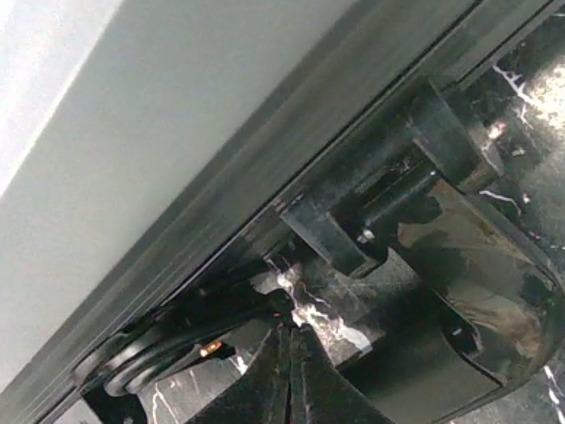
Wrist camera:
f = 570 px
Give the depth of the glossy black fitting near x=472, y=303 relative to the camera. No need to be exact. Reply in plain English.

The z-distance from the camera to the glossy black fitting near x=472, y=303 is 0.11m.

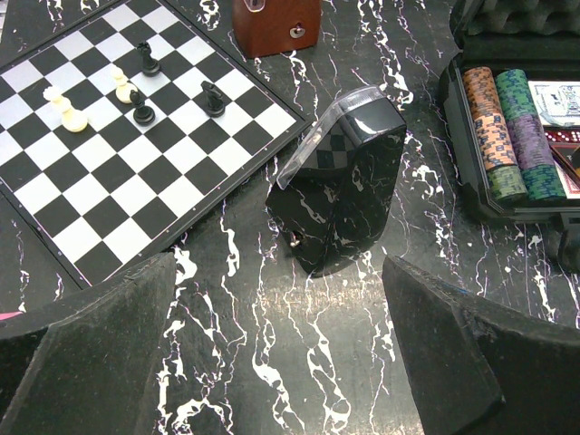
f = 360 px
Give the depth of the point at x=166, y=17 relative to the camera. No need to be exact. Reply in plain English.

The z-distance from the camera to the point at x=166, y=17 is 0.46m.

